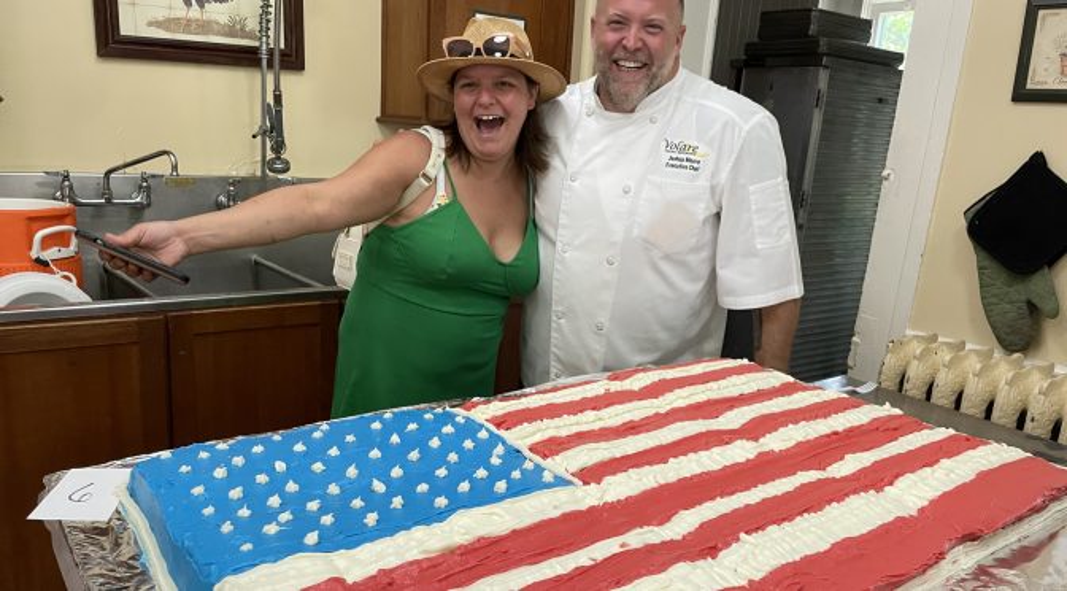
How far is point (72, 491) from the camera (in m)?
0.942
